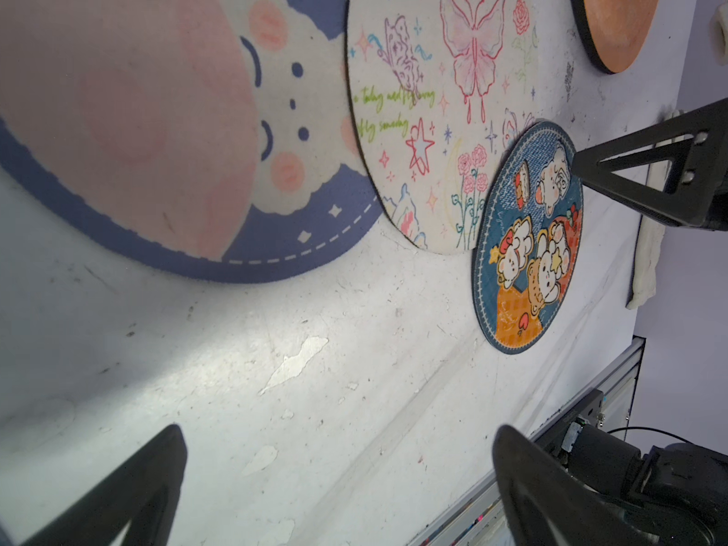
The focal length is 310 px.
Query: which is deeper the spot at pixel <305, 461> or the spot at pixel <141, 201>
Result: spot at pixel <305, 461>
Query: which is deeper the spot at pixel <275, 39> or the spot at pixel <479, 74>
Result: spot at pixel <479, 74>
Query: which is deeper the spot at pixel <221, 168> or the spot at pixel <377, 136>
Result: spot at pixel <377, 136>
